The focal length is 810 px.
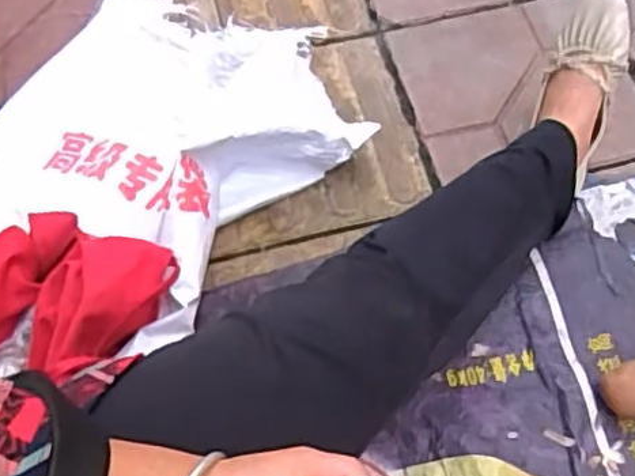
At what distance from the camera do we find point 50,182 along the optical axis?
975mm

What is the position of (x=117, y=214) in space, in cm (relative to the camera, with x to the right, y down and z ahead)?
(-22.5, -2.6, 95.6)

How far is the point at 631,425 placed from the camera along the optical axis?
30.68 inches

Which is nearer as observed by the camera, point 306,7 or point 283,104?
point 283,104

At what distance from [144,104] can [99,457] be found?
642mm

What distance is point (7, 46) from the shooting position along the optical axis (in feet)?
3.751

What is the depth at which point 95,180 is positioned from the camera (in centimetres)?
97.2

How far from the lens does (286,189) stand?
0.972m

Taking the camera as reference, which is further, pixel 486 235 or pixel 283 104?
pixel 283 104

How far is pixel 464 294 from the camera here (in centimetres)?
74.1

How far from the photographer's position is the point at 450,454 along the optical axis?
777 millimetres

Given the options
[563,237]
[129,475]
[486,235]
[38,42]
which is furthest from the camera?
[38,42]

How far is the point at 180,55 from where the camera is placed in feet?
3.406

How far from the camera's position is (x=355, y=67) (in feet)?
3.507

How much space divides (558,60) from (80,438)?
25.83 inches

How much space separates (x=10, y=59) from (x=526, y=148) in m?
0.704

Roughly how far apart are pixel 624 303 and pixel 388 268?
1.114 feet

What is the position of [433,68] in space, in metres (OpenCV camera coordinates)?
(0.155, -0.224, 1.073)

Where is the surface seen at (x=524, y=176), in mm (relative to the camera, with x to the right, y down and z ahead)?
(211, -63, 807)

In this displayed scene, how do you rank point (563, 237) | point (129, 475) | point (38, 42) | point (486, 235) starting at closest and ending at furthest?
point (129, 475)
point (486, 235)
point (563, 237)
point (38, 42)

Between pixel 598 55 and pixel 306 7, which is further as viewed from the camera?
pixel 306 7

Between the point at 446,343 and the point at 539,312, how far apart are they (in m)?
0.195

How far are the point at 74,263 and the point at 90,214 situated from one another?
0.150 metres
